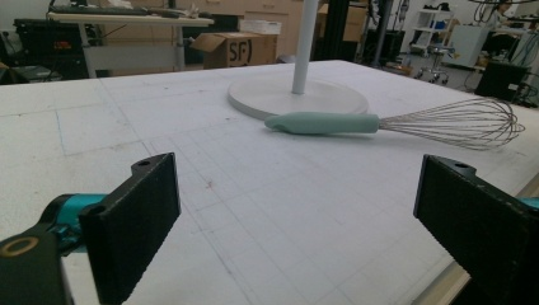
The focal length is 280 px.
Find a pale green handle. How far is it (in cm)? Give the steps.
Pixel: (301, 123)
Edges: (265, 123), (378, 123)
Apparent size = 378 - 265 = 113 px
Physical size ≈ 12.8 cm
Depth = focal length · physical size / apparent size = 280 · 12.8 / 113 = 31.7 cm
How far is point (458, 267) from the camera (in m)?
0.17
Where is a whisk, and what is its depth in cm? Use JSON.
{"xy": [474, 123], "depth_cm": 40.8}
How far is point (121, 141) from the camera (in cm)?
27.6
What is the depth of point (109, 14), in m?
1.46
